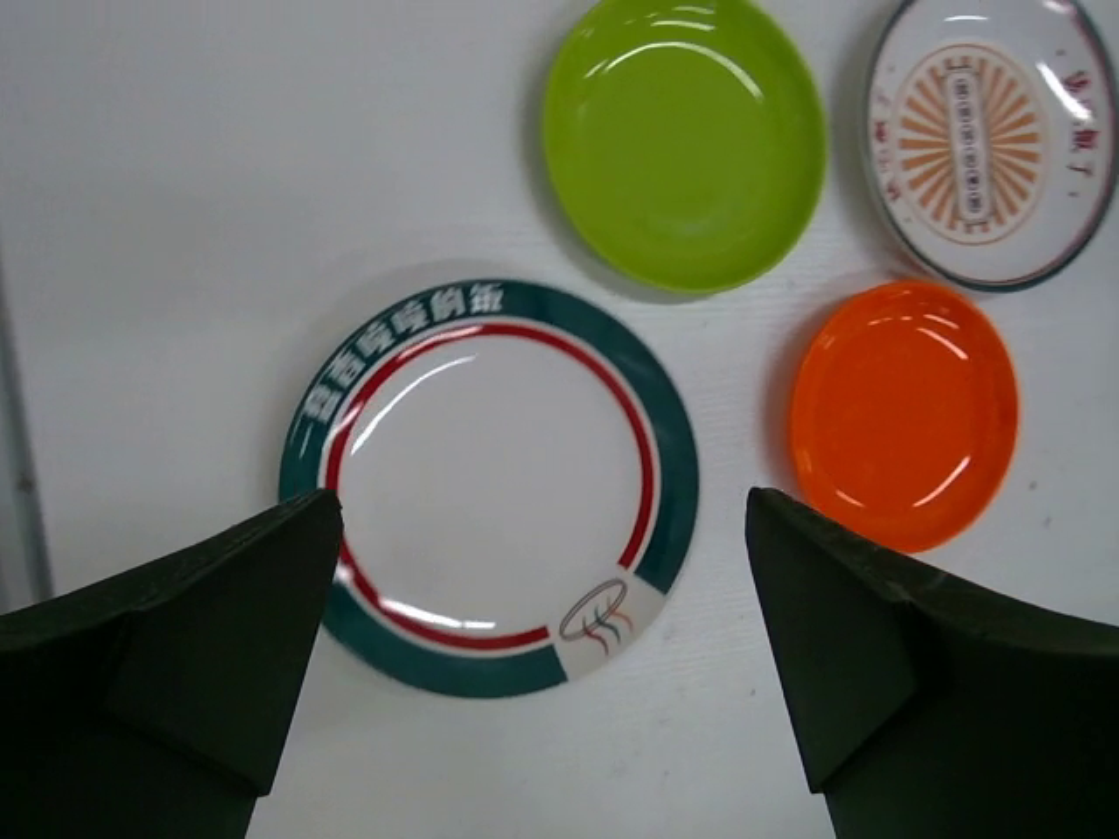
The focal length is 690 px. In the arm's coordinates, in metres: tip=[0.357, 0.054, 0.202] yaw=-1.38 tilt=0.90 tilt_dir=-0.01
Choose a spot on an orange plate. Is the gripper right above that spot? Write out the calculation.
Orange plate: at (903, 423)
Where the gripper would land: (462, 458)
Gap right in the picture ≈ 0.250 m
Gap up in the picture ≈ 0.014 m
Picture right, in the arm's axes = (cos(yaw), sin(yaw)) = (cos(-1.38), sin(-1.38)) = (0.190, -0.982)
Picture up, in the arm's axes = (-sin(yaw), cos(yaw)) = (0.982, 0.190)
Move = gap right * picture right + gap up * picture up = 0.250 * (0.190, -0.982) + 0.014 * (0.982, 0.190) = (0.061, -0.243) m
Goal = tip + move = (0.357, 0.054) + (0.061, -0.243) = (0.418, -0.189) m
Distance to move = sqrt(0.061^2 + (-0.243)^2) = 0.251 m
Lined up (within 0.02 m)? 0.251 >= 0.02, so no
